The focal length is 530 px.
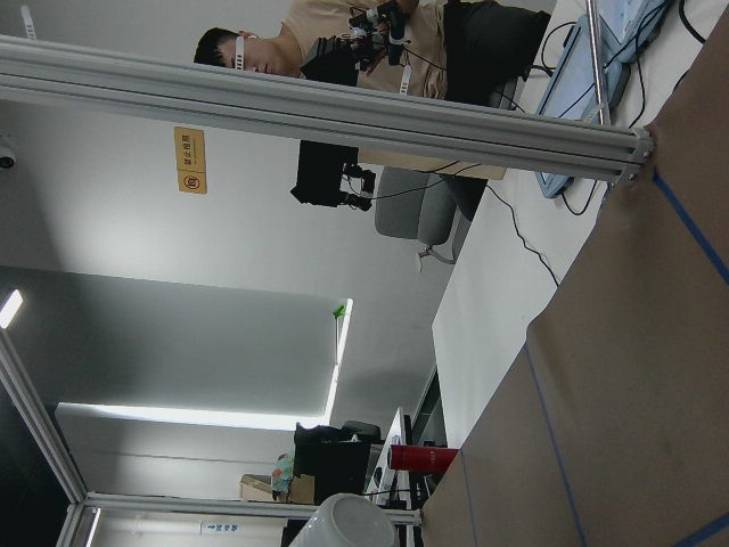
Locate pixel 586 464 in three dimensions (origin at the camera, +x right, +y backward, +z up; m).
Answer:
(0.298, -0.713, -0.261)

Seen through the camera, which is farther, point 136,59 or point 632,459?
point 632,459

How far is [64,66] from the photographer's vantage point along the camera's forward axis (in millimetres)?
551

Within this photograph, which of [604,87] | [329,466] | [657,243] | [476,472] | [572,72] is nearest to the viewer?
[657,243]

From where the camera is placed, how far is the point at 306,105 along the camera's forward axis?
0.588 metres

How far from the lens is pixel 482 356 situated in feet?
4.661

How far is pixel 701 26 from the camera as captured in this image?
0.720m

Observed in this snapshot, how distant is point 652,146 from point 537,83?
69.1cm

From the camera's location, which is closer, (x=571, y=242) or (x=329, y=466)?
(x=571, y=242)

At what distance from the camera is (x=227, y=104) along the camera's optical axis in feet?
1.918

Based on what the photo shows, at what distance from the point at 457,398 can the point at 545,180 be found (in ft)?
2.491

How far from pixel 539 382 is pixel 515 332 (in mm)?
365

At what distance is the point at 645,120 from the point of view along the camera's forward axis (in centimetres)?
82.8

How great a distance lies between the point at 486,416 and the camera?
3.544ft

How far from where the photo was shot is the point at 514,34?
1332 mm

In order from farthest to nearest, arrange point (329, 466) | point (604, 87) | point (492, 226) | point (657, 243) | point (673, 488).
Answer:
point (329, 466) > point (492, 226) > point (604, 87) > point (657, 243) > point (673, 488)

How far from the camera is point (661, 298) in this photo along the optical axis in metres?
0.600

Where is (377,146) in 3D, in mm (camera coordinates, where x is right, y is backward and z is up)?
(14, -620, 148)

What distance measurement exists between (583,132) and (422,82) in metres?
1.111

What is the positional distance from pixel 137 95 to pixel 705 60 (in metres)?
0.614

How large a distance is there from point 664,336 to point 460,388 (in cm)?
101.0

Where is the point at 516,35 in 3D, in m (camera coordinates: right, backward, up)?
(0.380, -1.327, 0.595)

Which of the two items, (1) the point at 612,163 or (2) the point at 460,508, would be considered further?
(2) the point at 460,508
